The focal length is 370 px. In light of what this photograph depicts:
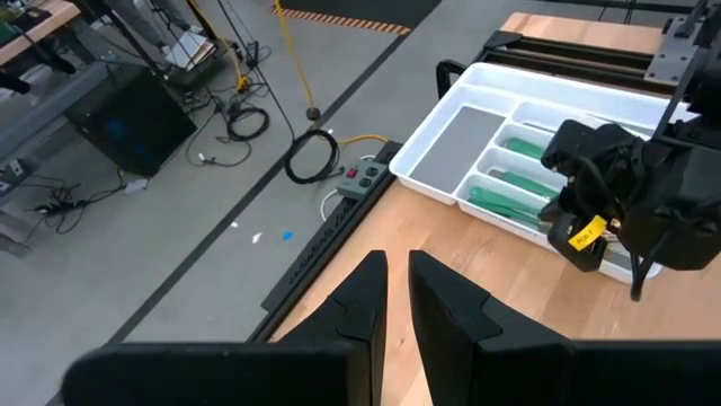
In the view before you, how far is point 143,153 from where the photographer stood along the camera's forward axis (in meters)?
2.193

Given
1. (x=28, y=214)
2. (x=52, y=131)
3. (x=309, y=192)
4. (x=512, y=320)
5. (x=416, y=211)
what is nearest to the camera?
(x=512, y=320)

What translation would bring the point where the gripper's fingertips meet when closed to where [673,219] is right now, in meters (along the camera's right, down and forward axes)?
(0.211, -0.010, 0.148)

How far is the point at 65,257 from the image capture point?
205.1 cm

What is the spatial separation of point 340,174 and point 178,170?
1.085 meters

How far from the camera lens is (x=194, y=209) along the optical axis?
2.001 m

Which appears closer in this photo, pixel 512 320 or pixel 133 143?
pixel 512 320

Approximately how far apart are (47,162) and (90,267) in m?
0.783

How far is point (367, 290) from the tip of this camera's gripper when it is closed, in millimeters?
32

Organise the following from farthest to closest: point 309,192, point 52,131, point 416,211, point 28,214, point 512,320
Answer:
point 28,214 → point 52,131 → point 309,192 → point 416,211 → point 512,320

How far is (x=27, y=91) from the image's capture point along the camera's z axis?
1986 mm

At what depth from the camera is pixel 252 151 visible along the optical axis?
2.148m

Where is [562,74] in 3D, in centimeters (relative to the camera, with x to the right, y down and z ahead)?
(38.3, -25.3, 69.6)

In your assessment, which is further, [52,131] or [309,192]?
[52,131]

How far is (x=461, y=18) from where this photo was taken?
2379 millimetres

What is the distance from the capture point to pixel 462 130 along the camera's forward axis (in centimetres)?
67.0

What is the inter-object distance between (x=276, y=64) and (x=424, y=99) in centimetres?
122.3

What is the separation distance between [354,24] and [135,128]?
1.639 m

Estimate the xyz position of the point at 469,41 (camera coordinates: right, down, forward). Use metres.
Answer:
(0.648, -1.013, 2.221)

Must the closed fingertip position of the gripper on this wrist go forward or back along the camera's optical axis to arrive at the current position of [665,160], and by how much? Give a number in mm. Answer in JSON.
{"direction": "forward", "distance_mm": 180}

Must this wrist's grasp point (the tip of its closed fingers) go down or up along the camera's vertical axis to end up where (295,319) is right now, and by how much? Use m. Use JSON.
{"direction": "down", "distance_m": 0.151}

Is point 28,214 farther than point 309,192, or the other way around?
point 28,214

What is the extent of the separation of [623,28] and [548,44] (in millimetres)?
152

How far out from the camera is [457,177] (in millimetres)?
613

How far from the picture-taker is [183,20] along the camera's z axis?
2777 mm

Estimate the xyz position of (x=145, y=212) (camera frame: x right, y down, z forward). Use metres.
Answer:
(-1.254, 0.033, 2.091)

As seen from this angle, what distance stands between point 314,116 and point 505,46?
3.307 feet
